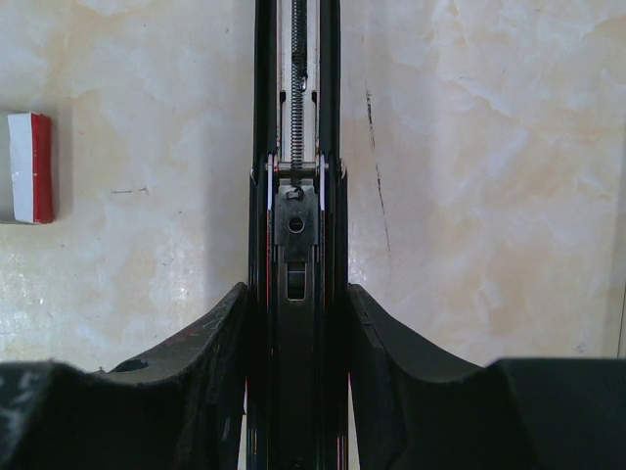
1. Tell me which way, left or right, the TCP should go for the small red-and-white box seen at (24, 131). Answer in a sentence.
From the hand's current position, the small red-and-white box is to the left.
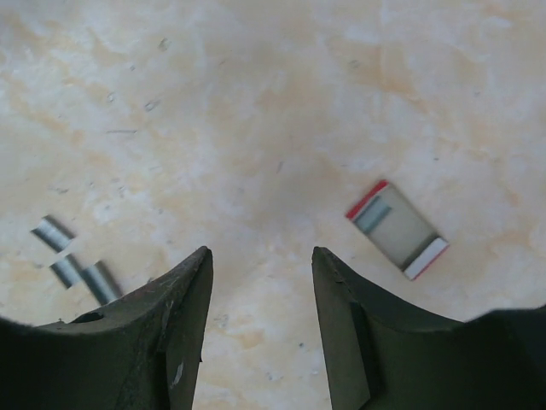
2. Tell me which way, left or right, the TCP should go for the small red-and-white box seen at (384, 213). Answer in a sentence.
From the hand's current position, the small red-and-white box is to the right.
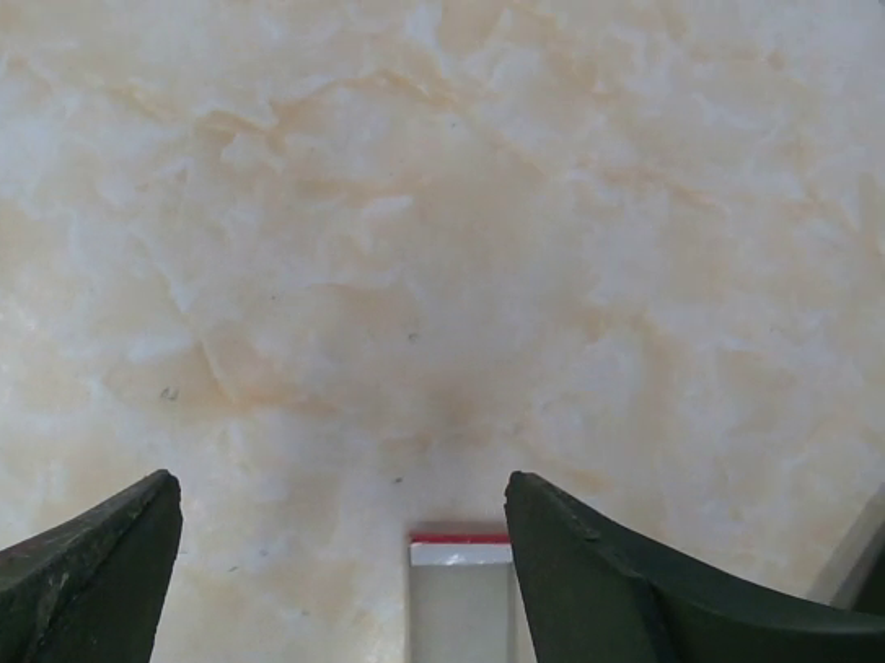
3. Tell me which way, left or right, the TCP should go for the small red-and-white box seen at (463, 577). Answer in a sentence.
From the hand's current position, the small red-and-white box seen at (463, 577) is to the right.
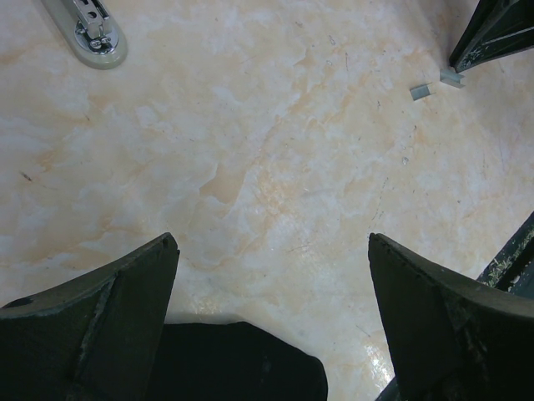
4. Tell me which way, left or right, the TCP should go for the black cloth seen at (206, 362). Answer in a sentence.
From the hand's current position, the black cloth is to the left.
